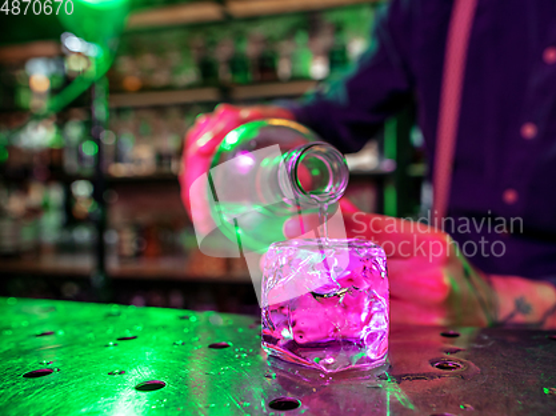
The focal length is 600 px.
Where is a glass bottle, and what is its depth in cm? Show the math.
Location: (267, 187)
Edge pixels: (195, 224), (338, 151)
Span in pixels = sqrt((338 - 195)^2 + (224 - 151)^2) = 161 px
True span ≈ 12.3 cm
Depth = focal length * true span / span in pixels = 600 * 12.3 / 161 = 45.8 cm
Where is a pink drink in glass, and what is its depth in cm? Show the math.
Location: (326, 303)
Edge pixels: (286, 242), (368, 368)
Span in pixels = sqrt((368 - 286)^2 + (368 - 242)^2) = 150 px
True span ≈ 8.9 cm
Depth = focal length * true span / span in pixels = 600 * 8.9 / 150 = 35.6 cm
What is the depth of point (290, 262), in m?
0.362
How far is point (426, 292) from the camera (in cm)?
47.3
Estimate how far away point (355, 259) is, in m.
0.354
